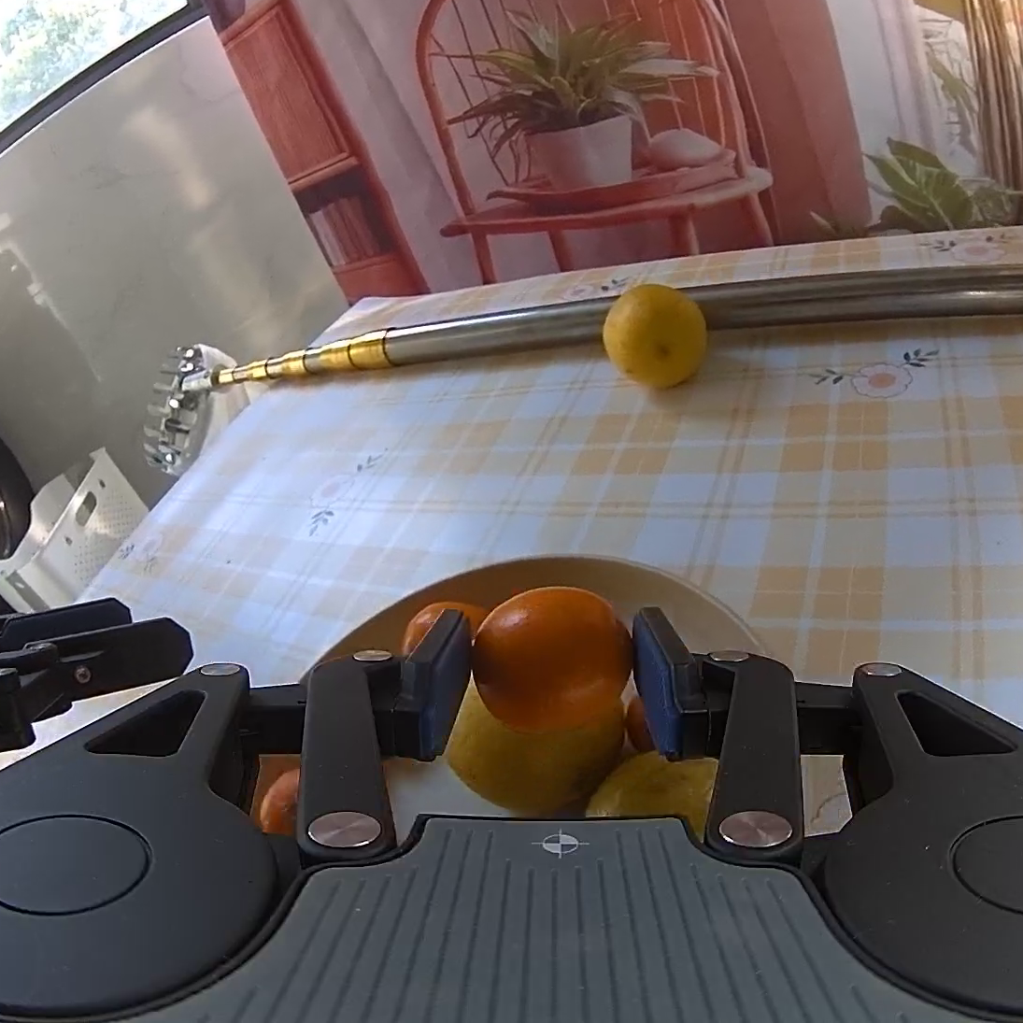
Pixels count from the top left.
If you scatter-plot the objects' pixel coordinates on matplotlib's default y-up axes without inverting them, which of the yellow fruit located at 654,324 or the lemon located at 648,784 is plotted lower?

the yellow fruit

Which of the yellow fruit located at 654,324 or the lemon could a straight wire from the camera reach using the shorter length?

the lemon

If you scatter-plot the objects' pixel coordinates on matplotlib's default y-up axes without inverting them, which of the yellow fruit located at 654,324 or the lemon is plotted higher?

the lemon

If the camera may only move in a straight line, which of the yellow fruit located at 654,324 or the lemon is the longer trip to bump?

the yellow fruit

